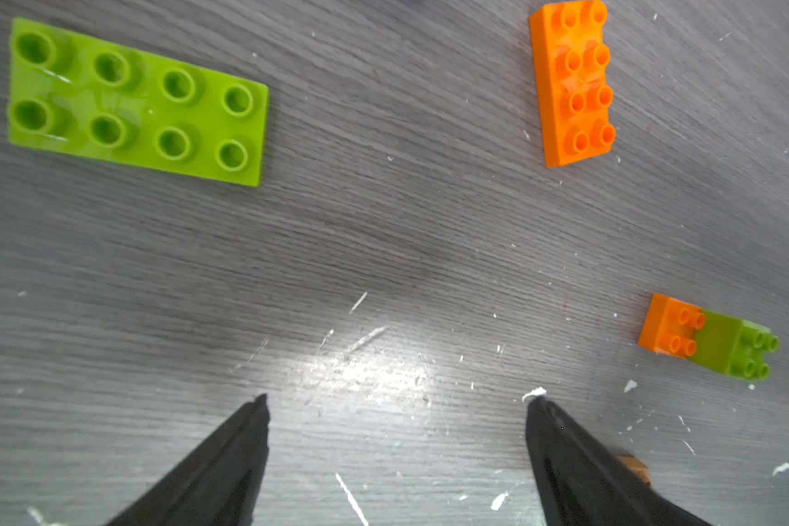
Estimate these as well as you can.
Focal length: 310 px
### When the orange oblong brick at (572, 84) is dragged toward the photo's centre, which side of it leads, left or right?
left

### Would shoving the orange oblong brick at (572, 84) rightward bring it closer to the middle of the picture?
no

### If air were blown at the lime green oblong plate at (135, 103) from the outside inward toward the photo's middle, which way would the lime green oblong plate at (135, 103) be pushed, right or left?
right

